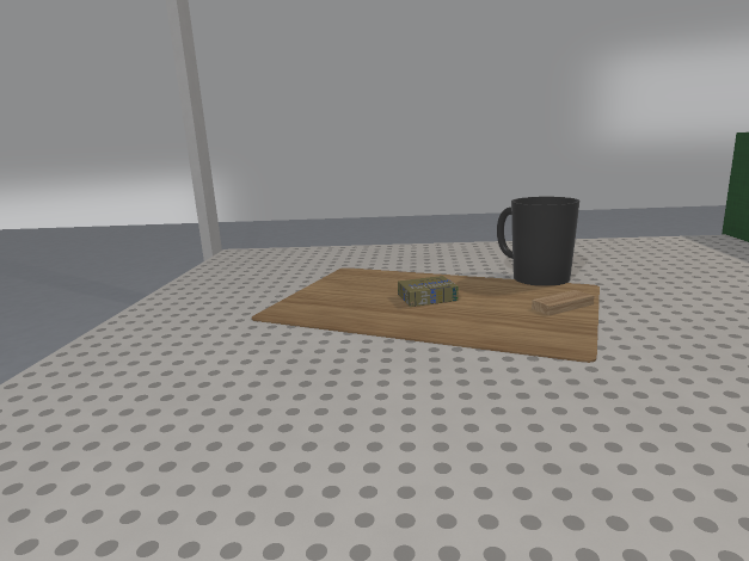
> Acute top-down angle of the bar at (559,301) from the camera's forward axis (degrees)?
65
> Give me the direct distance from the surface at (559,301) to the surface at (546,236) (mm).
99
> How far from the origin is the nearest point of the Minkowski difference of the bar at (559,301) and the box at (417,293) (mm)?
82
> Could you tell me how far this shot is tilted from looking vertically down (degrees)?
74
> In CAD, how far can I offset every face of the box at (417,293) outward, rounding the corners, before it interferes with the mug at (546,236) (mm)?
98
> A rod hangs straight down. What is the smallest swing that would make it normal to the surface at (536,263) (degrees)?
87
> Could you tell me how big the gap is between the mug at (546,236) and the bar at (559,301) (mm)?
50
